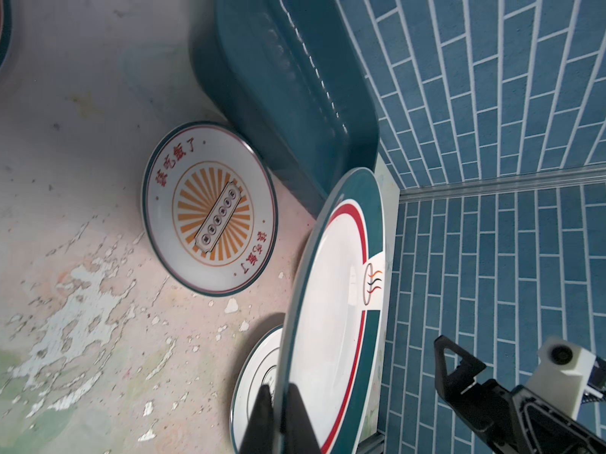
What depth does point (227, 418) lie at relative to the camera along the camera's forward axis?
294 mm

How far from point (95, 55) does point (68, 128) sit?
2.51 inches

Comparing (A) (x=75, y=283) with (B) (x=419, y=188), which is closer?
(A) (x=75, y=283)

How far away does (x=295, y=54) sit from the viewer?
1.385ft

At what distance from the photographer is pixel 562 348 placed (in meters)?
0.292

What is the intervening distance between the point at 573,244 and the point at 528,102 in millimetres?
375

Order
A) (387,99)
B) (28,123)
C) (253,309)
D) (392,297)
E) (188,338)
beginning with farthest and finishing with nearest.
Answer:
1. (392,297)
2. (387,99)
3. (253,309)
4. (188,338)
5. (28,123)

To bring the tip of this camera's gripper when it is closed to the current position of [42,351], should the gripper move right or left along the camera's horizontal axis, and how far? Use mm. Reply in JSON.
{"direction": "left", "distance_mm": 181}

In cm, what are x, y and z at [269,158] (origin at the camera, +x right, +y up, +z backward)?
(-4.7, 8.2, -33.7)

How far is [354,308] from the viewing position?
20.2 cm

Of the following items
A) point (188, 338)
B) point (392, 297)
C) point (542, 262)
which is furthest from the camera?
point (392, 297)

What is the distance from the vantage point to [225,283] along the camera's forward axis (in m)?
0.289

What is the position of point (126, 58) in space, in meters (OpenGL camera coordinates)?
(-0.158, 0.140, -0.223)

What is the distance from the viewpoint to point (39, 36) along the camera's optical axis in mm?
177

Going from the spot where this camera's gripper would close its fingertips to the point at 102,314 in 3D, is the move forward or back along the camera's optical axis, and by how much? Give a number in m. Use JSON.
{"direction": "forward", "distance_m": 0.104}

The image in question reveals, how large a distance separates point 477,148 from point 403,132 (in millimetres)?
198

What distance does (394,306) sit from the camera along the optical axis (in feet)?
2.881

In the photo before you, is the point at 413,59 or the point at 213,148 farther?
the point at 413,59

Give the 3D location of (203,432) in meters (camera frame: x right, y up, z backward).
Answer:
(-0.114, -0.220, -0.264)

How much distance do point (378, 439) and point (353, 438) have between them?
2.381 feet

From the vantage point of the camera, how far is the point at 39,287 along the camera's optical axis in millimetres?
163

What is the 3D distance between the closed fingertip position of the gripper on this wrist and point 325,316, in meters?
0.077

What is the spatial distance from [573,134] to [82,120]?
901 mm

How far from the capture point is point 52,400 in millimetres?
163

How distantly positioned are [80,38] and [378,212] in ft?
0.877

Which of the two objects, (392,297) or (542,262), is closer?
(542,262)

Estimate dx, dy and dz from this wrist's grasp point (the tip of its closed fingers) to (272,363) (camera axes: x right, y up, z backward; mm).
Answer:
(-35, -130, -268)
